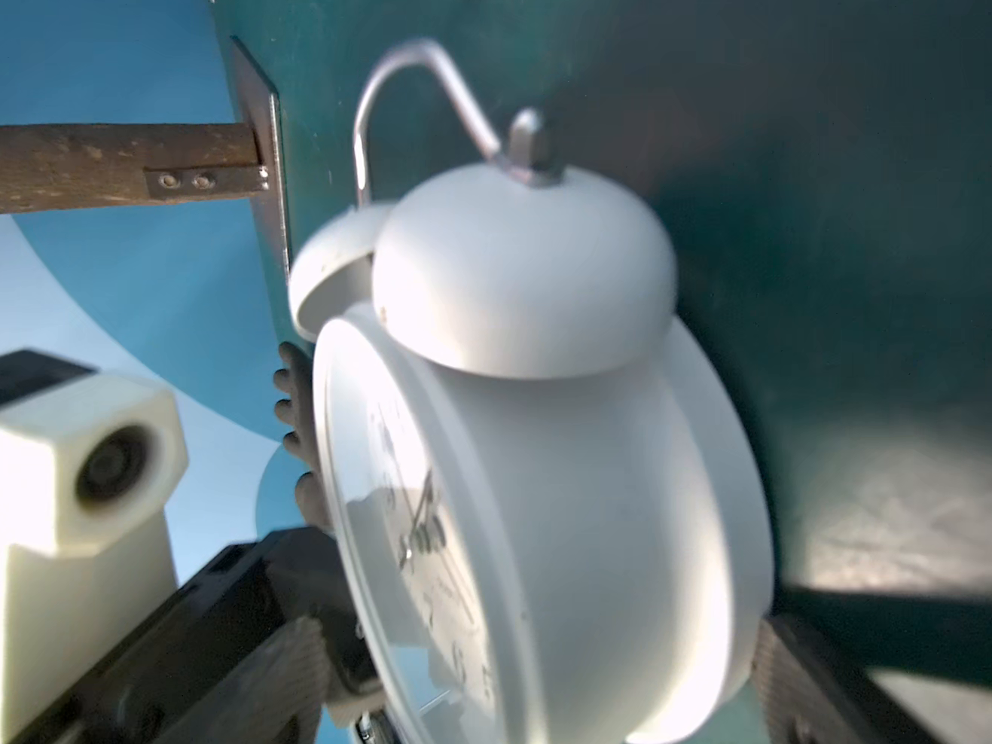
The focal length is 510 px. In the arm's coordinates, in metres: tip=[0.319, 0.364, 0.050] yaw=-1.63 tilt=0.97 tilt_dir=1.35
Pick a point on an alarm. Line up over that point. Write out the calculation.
Alarm: at (547, 530)
Spot straight below the gripper: (669, 578)
Error right in the picture ≈ 0.011 m (as if seen from straight overhead; perspective puts the point's pixel left of the landing spot)
Error up in the picture ≈ 0.035 m
Picture right, in the arm's axes = (cos(yaw), sin(yaw)) = (cos(-1.63), sin(-1.63)) = (-0.059, -0.998)
Picture up, in the arm's axes = (-sin(yaw), cos(yaw)) = (0.998, -0.059)
Move = error right × picture right + error up × picture up = 0.011 × (-0.059, -0.998) + 0.035 × (0.998, -0.059) = (0.034, -0.013) m
Target = tip + move = (0.319, 0.364) + (0.034, -0.013) = (0.353, 0.351) m
Distance to move = √(0.034² + (-0.013)²) = 0.036 m
Already lined up (within 0.02 m)? 0.036 ≥ 0.02, so no
